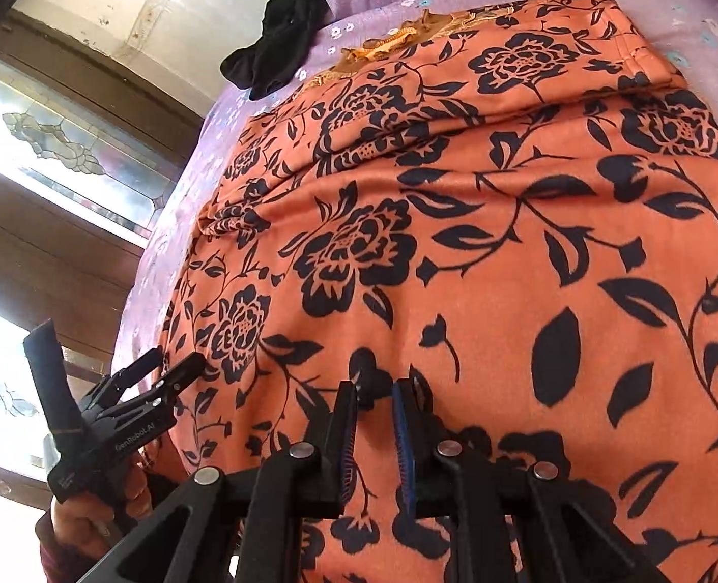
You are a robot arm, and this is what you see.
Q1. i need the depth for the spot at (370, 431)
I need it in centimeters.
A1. 11.8 centimeters.

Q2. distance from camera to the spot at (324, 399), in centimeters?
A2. 13.6 centimeters.

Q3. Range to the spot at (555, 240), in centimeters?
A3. 10.3 centimeters.

